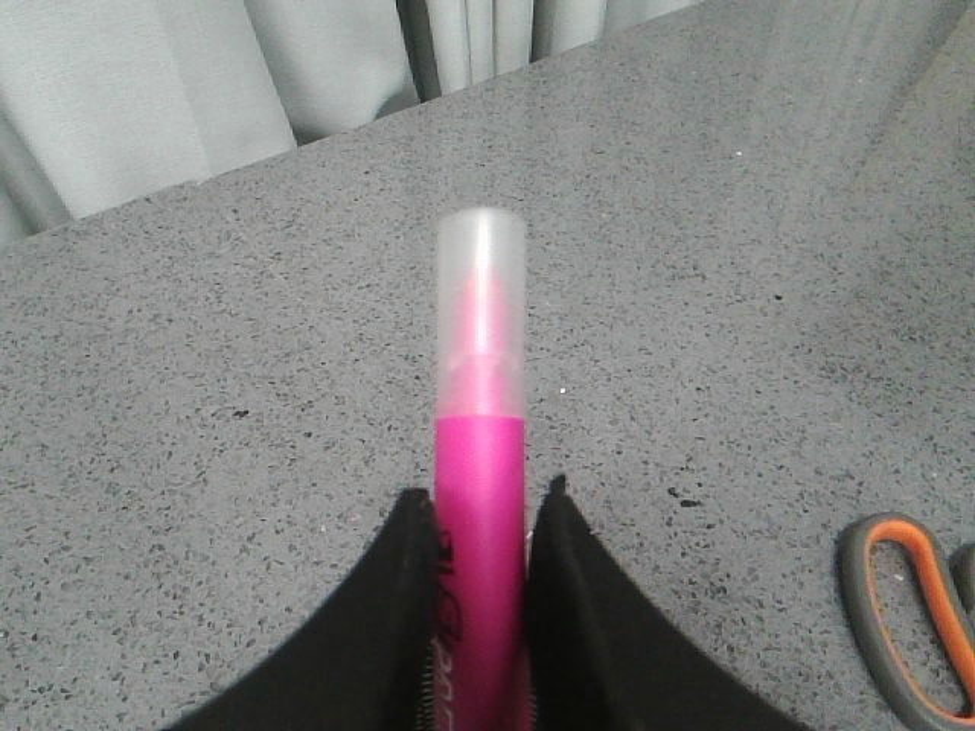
Prompt: how much to nudge the hand left or right for the scissors at (949,590)
Use millimeters. Leave out the unit. Positive means right.
Response: 149

Prompt: Before grasping, in my camera's picture, do I need to go up or down to point straight at the scissors at (949,590)?
Response: down

Prompt: How much more must the gripper move forward for its fingers to be level with the scissors at (949,590)? Use millimeters. Leave out the unit.
Response: 98

